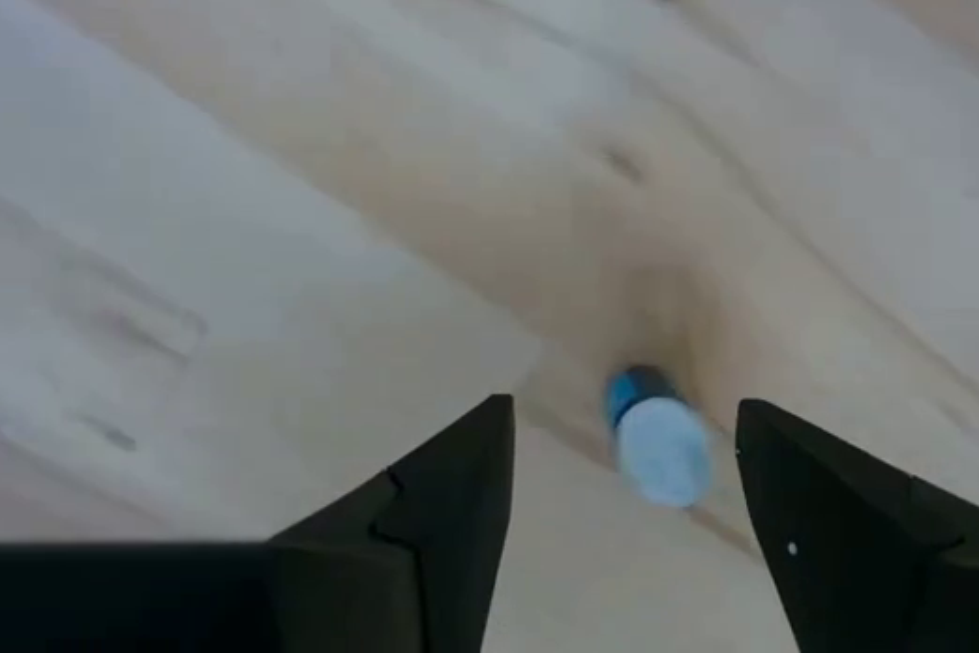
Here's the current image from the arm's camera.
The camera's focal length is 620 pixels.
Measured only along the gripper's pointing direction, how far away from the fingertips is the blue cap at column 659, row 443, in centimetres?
1.3 cm
